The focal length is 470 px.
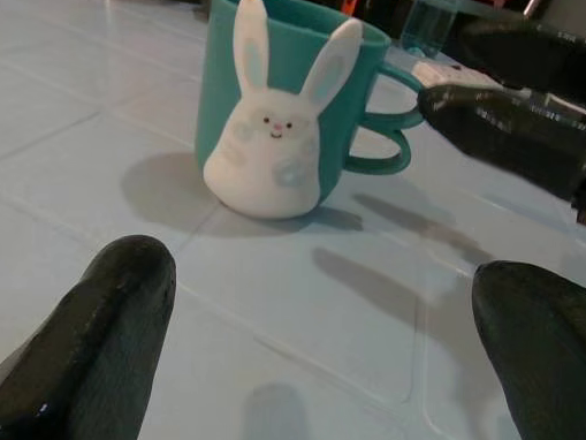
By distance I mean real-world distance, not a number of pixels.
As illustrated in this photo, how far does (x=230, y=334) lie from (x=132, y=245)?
91 millimetres

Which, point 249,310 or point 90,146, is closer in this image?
point 249,310

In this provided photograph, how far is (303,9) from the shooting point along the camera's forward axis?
243 millimetres

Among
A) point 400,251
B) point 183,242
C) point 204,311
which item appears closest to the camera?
point 204,311

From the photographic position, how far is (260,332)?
0.580 feet

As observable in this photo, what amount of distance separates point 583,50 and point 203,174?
190 millimetres

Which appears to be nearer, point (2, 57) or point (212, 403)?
point (212, 403)

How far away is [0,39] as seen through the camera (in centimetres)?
36.8

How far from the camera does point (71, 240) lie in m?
0.20

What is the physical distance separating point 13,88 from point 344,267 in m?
0.24

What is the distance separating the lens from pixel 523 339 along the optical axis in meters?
0.08

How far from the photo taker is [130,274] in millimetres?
80

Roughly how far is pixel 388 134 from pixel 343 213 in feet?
0.18

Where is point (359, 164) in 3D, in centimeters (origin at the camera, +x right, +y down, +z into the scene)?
(3.5, -2.9, 24.8)

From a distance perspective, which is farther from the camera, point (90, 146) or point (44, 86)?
point (44, 86)

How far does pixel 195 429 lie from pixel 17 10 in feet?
1.49

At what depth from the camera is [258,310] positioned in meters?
0.19

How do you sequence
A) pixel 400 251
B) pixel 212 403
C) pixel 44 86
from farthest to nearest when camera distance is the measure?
pixel 44 86
pixel 400 251
pixel 212 403

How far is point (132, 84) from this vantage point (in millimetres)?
352

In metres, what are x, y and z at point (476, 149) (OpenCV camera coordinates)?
(0.070, -0.027, 0.180)

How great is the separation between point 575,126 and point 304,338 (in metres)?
0.12

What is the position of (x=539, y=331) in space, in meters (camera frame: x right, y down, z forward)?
(0.042, 0.019, 0.078)

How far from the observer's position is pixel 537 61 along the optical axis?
22.9 centimetres
